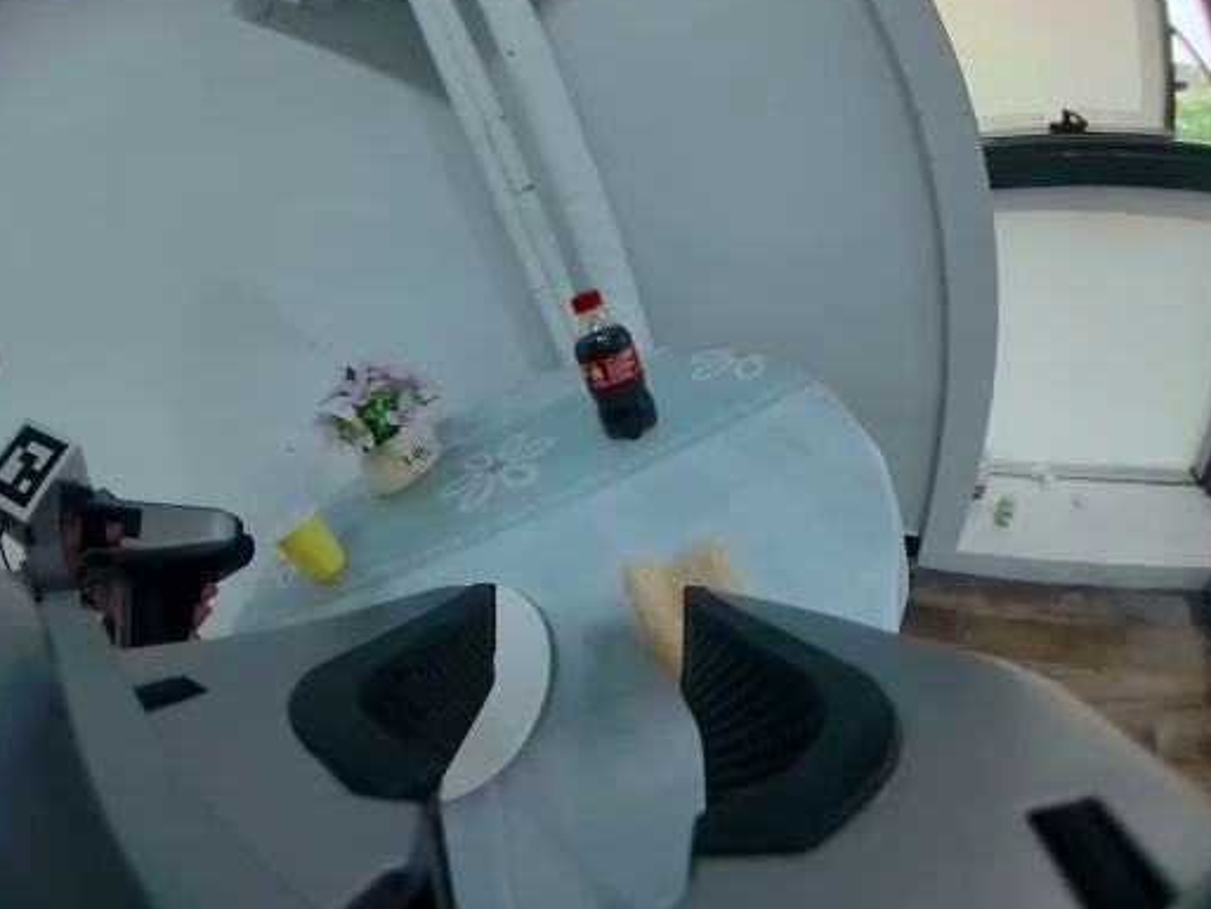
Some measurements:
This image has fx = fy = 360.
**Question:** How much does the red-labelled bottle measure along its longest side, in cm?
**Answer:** 15.7 cm

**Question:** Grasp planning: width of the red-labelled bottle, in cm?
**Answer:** 5.7 cm

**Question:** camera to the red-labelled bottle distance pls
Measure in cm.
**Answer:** 34.4 cm

